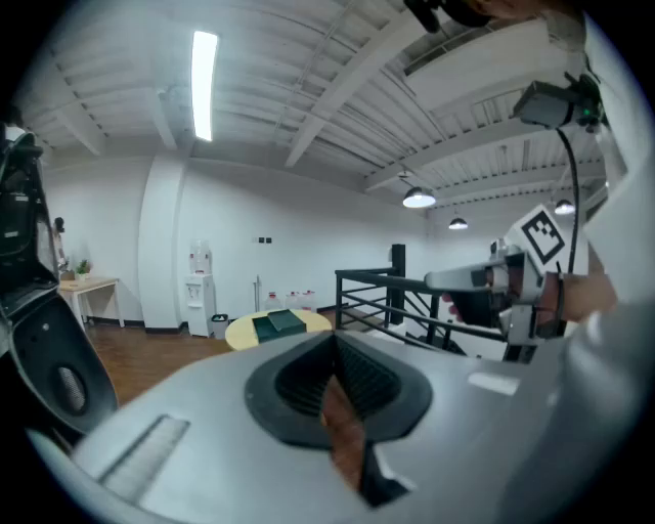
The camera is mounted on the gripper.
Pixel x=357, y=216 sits 3.37 m from the camera.
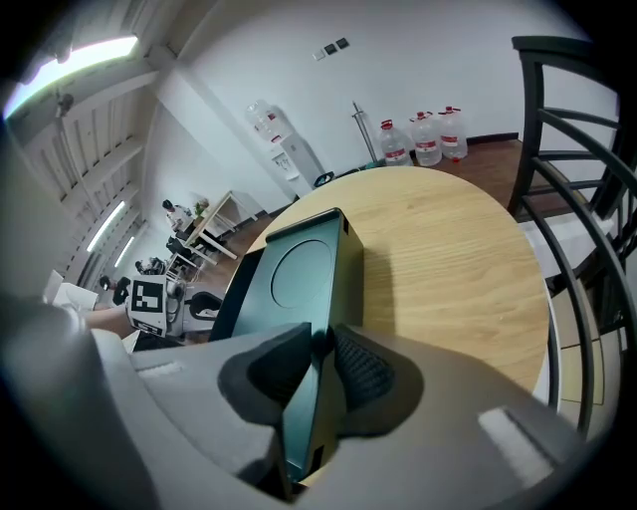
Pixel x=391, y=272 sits 0.18 m from the camera.
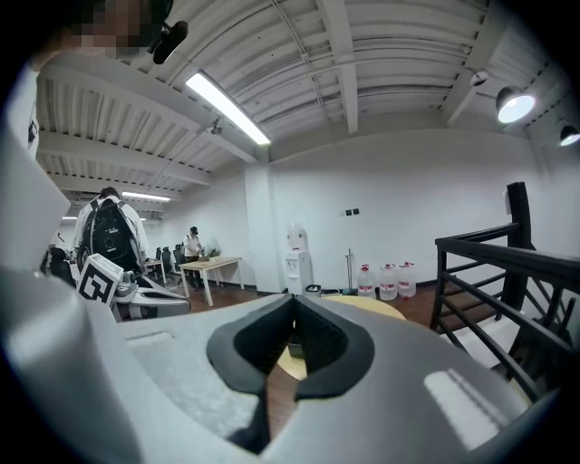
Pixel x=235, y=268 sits 2.81 m from the camera.
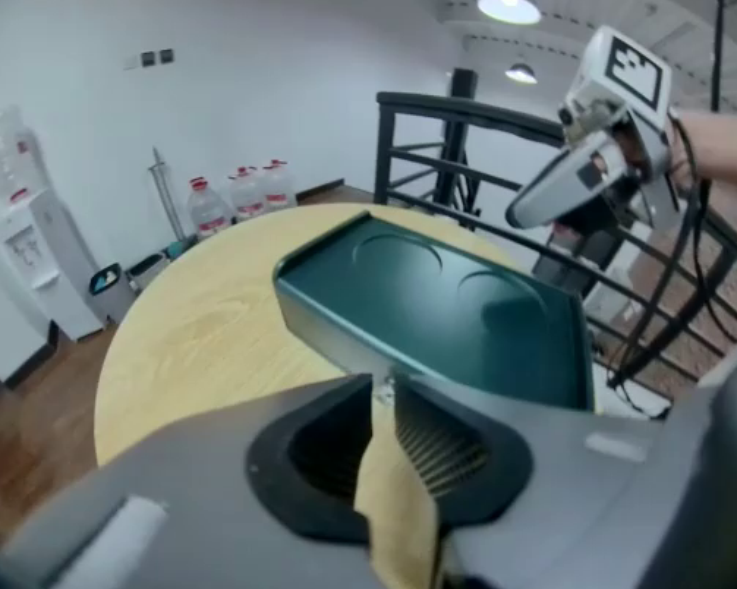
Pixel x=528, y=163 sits 2.37 m from the camera.
